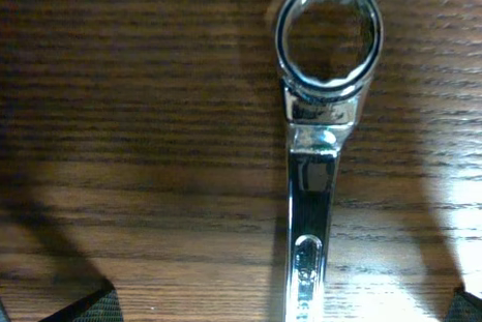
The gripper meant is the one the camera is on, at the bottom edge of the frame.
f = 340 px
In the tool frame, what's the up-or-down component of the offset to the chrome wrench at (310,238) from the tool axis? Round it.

Approximately 1 inch up.

